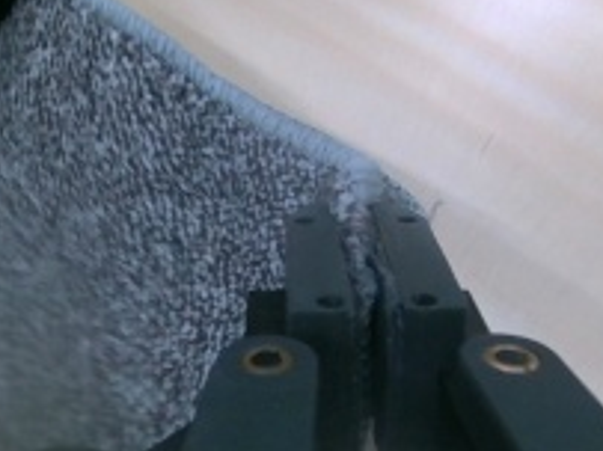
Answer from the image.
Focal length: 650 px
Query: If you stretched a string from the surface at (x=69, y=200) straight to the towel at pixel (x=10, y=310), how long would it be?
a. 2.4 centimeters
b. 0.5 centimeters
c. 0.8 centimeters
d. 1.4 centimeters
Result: a
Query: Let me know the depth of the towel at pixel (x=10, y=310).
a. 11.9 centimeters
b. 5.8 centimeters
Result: a
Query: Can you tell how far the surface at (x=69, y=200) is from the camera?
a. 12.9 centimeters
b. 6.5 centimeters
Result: a
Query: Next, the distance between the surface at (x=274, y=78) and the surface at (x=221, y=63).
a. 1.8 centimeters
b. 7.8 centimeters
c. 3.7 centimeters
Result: a
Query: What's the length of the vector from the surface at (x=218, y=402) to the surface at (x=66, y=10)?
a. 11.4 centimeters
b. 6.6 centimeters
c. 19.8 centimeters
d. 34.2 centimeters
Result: a
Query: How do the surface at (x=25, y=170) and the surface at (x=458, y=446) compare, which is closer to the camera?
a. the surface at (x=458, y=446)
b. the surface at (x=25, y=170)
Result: a
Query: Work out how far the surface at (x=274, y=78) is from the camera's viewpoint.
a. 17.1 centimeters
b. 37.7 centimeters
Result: a
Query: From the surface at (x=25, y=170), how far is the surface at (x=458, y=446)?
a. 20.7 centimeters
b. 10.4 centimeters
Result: b
